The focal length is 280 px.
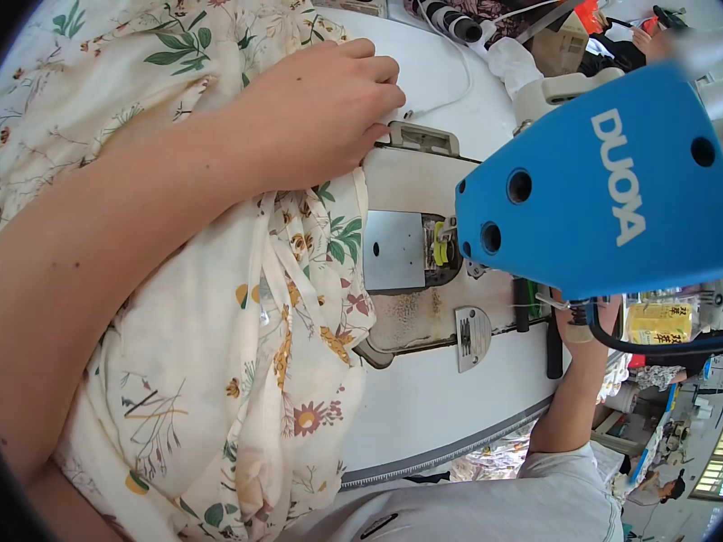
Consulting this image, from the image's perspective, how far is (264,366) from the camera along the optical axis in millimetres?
135

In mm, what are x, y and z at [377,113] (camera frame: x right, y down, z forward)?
(9, -98, 154)

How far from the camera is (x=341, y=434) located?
15.5 centimetres

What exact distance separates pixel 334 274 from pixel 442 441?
0.200m

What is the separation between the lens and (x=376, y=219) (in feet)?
0.722

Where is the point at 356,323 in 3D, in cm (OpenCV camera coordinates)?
(-0.4, 3.8, 19.8)

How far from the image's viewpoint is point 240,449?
0.365ft

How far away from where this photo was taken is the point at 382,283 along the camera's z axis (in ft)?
0.723

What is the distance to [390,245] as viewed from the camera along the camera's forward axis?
22.4 cm

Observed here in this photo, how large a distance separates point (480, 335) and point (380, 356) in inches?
4.03

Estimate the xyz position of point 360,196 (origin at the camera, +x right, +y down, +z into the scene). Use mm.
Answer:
(-1, -58, 214)

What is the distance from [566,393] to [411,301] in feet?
0.816

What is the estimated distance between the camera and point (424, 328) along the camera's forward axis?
0.757ft

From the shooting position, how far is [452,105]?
251mm

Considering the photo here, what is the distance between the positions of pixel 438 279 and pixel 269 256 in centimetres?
14.7

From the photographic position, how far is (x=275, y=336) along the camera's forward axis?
146mm
